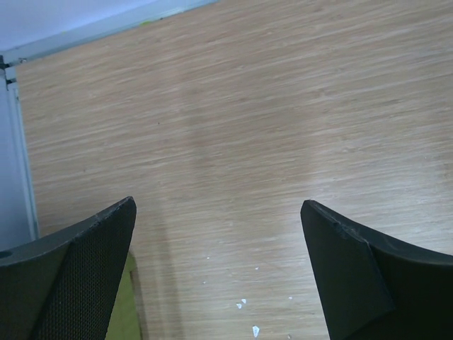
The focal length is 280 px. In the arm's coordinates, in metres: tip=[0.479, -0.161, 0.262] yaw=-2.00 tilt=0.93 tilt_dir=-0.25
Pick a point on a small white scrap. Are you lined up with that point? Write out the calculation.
Small white scrap: pixel (255, 329)
Spot straight below the gripper: (262, 190)
Gap right in the image ≈ -0.010 m
Gap up in the image ≈ -0.197 m
Image right, in the arm's axes = (cos(yaw), sin(yaw)) = (cos(-2.00), sin(-2.00)) = (-0.416, -0.909)
Image up, in the arm's axes = (-sin(yaw), cos(yaw)) = (0.909, -0.416)
Move = gap right × image right + gap up × image up = -0.010 × (-0.416, -0.909) + (-0.197) × (0.909, -0.416) = (-0.175, 0.091) m
Target = tip + move = (0.479, -0.161) + (-0.175, 0.091) = (0.304, -0.070) m
Distance to move = √((-0.175)² + 0.091²) = 0.197 m
Lined up (within 0.02 m)? 0.197 ≥ 0.02, so no
